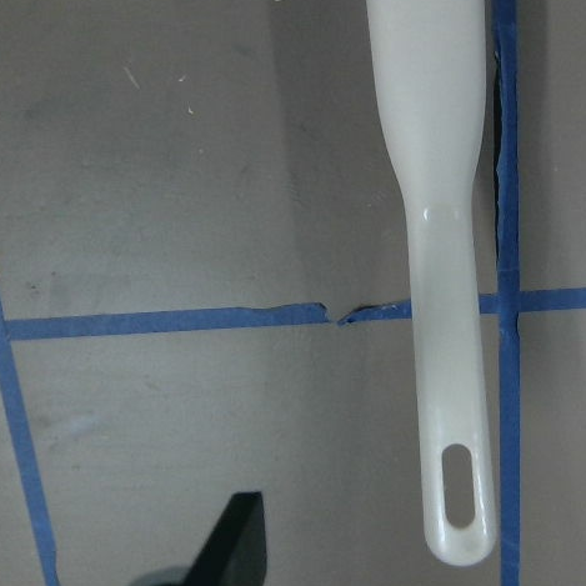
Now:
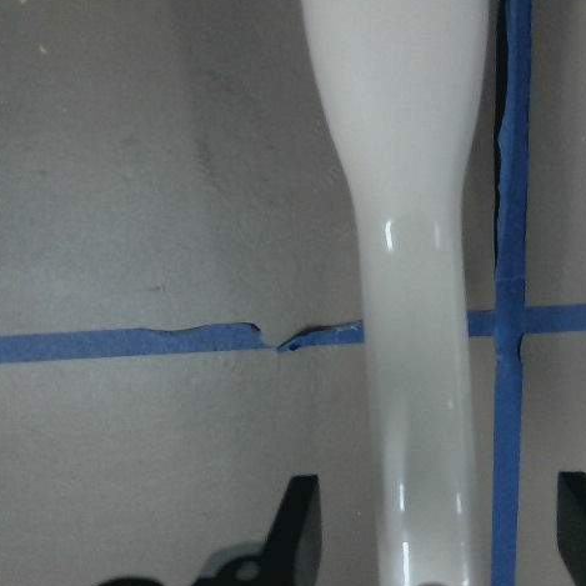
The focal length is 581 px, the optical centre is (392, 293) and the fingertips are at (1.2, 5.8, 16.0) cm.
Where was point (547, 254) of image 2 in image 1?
[534, 251]
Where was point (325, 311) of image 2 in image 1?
[373, 294]
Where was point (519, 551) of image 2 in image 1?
[521, 497]
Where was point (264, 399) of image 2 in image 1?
[326, 363]
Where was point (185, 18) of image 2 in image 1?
[286, 91]
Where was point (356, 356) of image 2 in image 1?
[395, 329]
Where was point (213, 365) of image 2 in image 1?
[290, 335]
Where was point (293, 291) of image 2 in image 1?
[350, 279]
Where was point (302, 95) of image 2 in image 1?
[362, 140]
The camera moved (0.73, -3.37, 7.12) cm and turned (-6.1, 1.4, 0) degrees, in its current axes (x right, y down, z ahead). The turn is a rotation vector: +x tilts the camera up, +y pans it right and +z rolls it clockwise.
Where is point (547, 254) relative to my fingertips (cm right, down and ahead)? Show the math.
Match in image 1: (534, 251)
Lens distortion: small
With the camera's turn undone = (534, 251) rotated by (6.1, -1.4, 0) degrees = (521, 189)
Disparity in y = 189 - 254 = -65 px
Pixels from centre = 189 - 293 = -104 px
Depth = (focal length · move down - pixels from centre · move ahead) / disparity = (581 · (-3.37) - (-104) · 7.12) / (-65) = (-1957.97 - (-740.48)) / (-65) = -1217.49 / (-65) = 18.7 cm
Right of the camera = (x - centre x) · depth / focal length = (547 - 392) · 18.7 / 581 = 5.0 cm
Down from the camera = (y - centre y) · depth / focal length = (254 - 293) · 18.7 / 581 = -1.3 cm
From the fingertips = (right, down, depth) - fingertips = (5.0, -1.3, 18.7) - (1.2, 5.8, 16.0) = (3.8, -7.1, 2.7) cm
Would the fingertips close on that exact spot? no
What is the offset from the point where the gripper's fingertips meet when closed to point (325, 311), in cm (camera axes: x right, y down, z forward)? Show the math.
Match in image 1: (373, 294)
Lens distortion: small
With the camera's turn undone = (373, 294) rotated by (6.1, -1.4, 0) degrees = (359, 232)
Disparity in y = 232 - 311 = -79 px
Pixels from centre = 232 - 293 = -61 px
Depth = (focal length · move down - pixels from centre · move ahead) / disparity = (581 · (-3.37) - (-61) · 7.12) / (-79) = (-1957.97 - (-434.32)) / (-79) = -1523.65 / (-79) = 19.3 cm
Right of the camera = (x - centre x) · depth / focal length = (325 - 392) · 19.3 / 581 = -2.2 cm
Down from the camera = (y - centre y) · depth / focal length = (311 - 293) · 19.3 / 581 = 0.6 cm
From the fingertips = (right, down, depth) - fingertips = (-2.2, 0.6, 19.3) - (1.2, 5.8, 16.0) = (-3.4, -5.2, 3.3) cm
Would the fingertips close on that exact spot? no
